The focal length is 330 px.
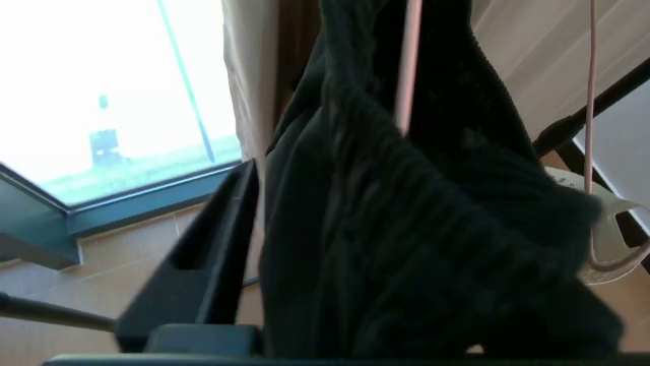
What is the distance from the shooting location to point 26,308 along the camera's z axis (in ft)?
1.22

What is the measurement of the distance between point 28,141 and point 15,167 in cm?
11.7

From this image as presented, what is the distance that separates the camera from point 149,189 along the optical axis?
117.5 centimetres

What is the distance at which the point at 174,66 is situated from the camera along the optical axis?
0.76 meters

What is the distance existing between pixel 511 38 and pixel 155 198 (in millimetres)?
1148

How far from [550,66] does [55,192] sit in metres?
1.46

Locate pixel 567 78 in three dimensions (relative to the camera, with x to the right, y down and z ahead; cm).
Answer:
(76.5, -32.4, 101.7)

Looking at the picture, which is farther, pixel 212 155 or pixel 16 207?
pixel 212 155

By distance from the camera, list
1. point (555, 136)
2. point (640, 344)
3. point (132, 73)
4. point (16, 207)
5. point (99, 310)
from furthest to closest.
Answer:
point (640, 344)
point (99, 310)
point (16, 207)
point (132, 73)
point (555, 136)

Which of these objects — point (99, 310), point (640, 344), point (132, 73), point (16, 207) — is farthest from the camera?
point (640, 344)

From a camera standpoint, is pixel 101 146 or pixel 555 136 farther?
pixel 101 146

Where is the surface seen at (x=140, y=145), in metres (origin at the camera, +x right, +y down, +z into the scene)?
(-0.530, -0.110, 0.976)

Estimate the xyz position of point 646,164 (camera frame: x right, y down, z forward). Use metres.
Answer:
(1.225, -0.071, 1.233)

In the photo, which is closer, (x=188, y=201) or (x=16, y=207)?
(x=16, y=207)

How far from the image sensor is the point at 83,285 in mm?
1063

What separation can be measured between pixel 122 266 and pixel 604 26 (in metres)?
1.53

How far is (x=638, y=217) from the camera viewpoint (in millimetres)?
1302

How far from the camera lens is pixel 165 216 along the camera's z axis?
47.00 inches

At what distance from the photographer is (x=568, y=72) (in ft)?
3.19

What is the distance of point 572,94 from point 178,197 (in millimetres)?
1462

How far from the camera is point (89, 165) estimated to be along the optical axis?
0.96 m

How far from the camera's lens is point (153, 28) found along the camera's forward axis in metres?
0.65

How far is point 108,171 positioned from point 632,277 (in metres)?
1.96
